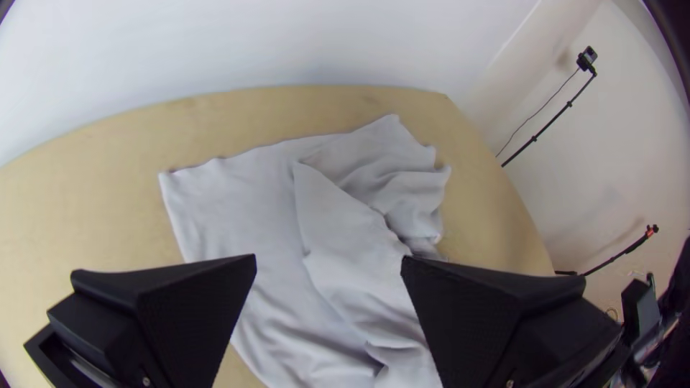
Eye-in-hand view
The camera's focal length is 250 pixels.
distance between pixel [254, 363] and pixel [139, 77] (m) = 0.356
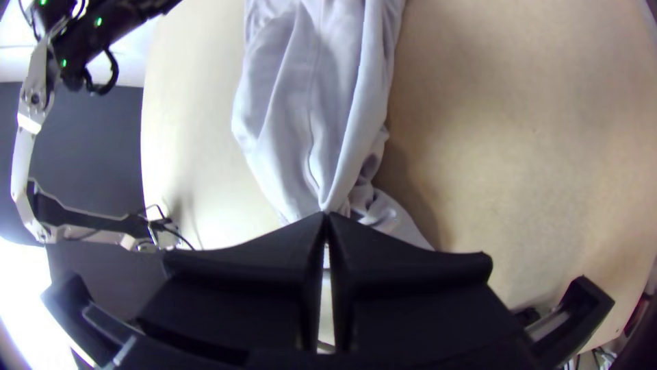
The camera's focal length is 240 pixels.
distance between pixel [182, 175] and pixel [495, 128] (m) = 0.523
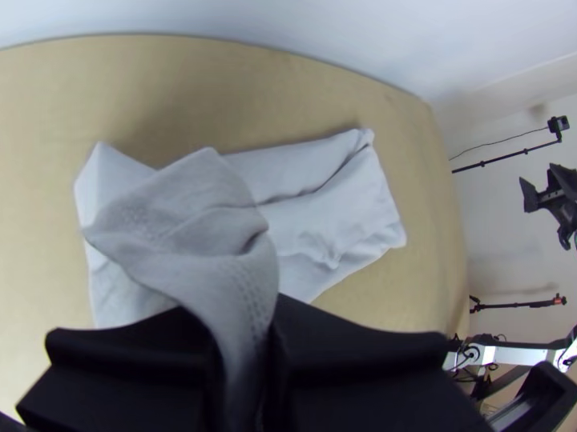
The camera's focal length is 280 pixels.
distance between the t-shirt located at [332, 207] and pixel [132, 73] (m) = 0.284
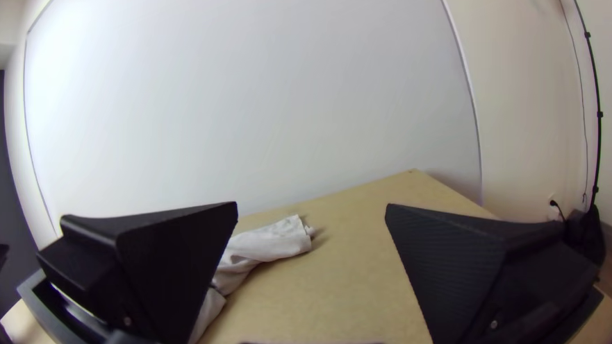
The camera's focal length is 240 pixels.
distance between pixel [389, 105] and the t-shirt located at [265, 243] (m) = 0.438
